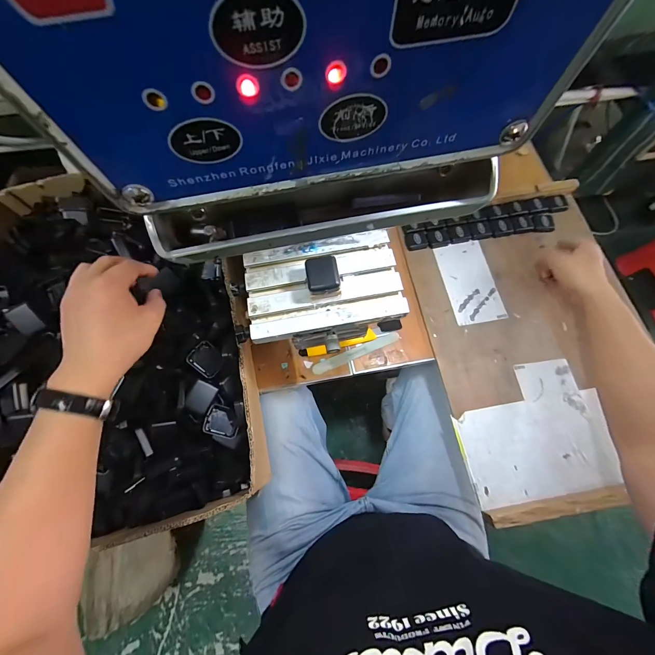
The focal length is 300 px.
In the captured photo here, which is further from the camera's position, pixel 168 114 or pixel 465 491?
pixel 465 491

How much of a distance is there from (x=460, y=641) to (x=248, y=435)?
0.934 feet

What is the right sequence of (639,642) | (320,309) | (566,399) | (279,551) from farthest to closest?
(566,399), (279,551), (320,309), (639,642)

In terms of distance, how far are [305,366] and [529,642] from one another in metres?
0.43

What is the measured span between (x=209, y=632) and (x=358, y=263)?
1266mm

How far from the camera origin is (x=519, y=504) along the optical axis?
18.68 inches

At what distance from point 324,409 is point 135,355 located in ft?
3.07

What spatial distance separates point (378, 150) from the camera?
0.382ft

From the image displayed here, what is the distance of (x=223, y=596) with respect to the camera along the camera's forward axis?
99.8 cm

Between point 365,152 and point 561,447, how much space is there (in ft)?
1.99

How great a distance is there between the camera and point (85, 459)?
30.0 cm

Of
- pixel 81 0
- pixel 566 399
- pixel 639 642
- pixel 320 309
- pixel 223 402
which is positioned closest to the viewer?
pixel 81 0

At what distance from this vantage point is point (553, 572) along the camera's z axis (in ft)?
3.35

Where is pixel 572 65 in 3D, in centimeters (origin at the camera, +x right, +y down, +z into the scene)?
(7.9, -8.5, 9.8)

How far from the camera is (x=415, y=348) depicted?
57.8cm

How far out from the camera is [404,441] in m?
0.63

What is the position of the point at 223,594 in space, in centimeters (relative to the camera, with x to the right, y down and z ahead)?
(-34.4, 88.8, 100.1)

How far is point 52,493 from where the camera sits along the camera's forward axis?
269 mm

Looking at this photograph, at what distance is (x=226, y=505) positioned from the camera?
37.6 centimetres

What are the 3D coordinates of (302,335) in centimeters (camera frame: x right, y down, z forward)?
(-3.1, 0.9, 36.5)

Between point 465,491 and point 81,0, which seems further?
point 465,491

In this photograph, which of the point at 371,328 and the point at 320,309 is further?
the point at 371,328

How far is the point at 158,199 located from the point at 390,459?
644 millimetres
